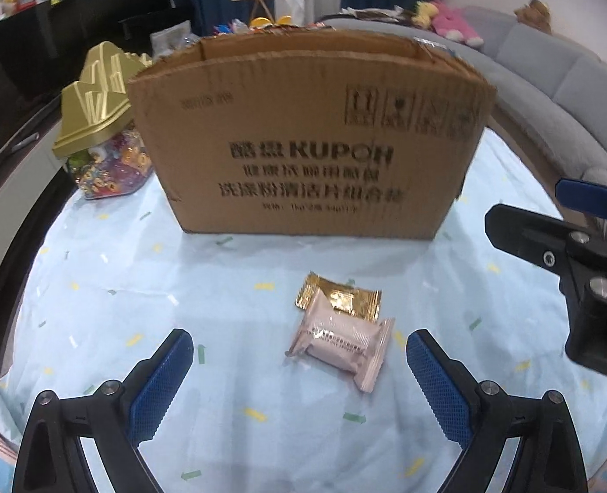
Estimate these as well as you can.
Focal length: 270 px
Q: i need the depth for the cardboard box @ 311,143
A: The cardboard box @ 311,143 sits about 6.1 in away.
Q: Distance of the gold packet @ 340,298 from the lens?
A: Depth: 7.5 in.
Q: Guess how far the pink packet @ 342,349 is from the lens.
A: It's roughly 5.9 in from the lens.
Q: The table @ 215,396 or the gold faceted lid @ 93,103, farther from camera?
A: The gold faceted lid is further.
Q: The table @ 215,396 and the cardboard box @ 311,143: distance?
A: Somewhere around 6.9 in.
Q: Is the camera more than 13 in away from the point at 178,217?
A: No.
